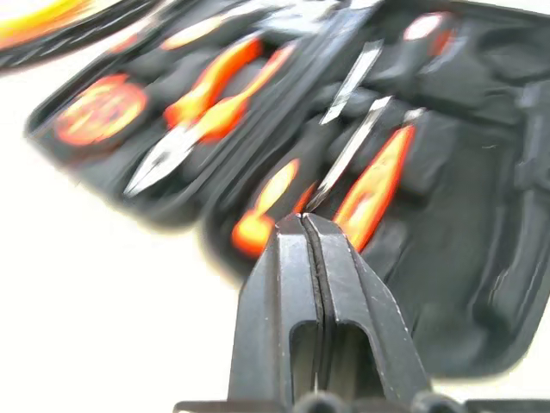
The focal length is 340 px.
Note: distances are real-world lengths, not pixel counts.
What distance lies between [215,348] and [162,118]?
136 millimetres

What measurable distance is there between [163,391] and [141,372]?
14mm

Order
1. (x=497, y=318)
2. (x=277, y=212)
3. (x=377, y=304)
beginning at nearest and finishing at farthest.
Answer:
1. (x=377, y=304)
2. (x=497, y=318)
3. (x=277, y=212)

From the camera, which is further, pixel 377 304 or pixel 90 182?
pixel 90 182

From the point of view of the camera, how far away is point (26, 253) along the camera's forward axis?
197mm

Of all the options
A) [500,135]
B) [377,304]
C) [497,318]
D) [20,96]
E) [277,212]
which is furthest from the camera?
[20,96]

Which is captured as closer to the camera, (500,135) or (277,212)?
(277,212)

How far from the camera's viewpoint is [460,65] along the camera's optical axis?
0.680 ft

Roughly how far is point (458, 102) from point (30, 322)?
0.874 feet

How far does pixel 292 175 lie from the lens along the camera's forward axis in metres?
0.170

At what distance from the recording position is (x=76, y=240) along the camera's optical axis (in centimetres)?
19.8

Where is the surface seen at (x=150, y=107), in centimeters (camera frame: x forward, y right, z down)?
(20.7, -7.6, -6.0)

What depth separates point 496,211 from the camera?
0.544 feet

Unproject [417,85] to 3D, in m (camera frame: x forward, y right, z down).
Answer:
(0.207, 0.087, -0.074)

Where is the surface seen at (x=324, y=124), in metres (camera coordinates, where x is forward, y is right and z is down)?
(0.192, 0.028, -0.046)

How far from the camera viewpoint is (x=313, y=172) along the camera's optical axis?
17.4 centimetres

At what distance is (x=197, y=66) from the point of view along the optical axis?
0.750ft

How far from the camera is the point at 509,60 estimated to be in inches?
8.44

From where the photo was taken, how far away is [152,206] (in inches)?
6.74

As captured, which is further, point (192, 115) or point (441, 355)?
point (192, 115)

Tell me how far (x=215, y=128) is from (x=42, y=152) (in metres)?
0.102

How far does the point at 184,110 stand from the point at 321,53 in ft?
0.313
